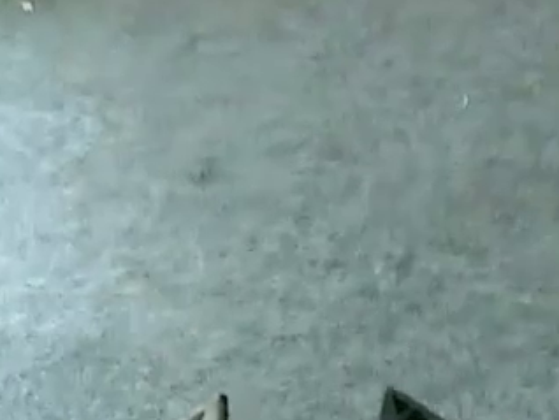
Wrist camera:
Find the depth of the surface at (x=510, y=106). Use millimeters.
That's 286 mm.
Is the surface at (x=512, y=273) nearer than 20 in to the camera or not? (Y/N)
Y
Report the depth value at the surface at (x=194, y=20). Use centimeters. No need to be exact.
Approximately 38 cm.
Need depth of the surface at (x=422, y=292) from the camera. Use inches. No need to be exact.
About 9 in.
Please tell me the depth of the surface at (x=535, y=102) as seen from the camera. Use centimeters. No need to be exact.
I'd say 28 cm.
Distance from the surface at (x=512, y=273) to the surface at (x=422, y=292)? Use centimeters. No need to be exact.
My estimate is 3 cm.
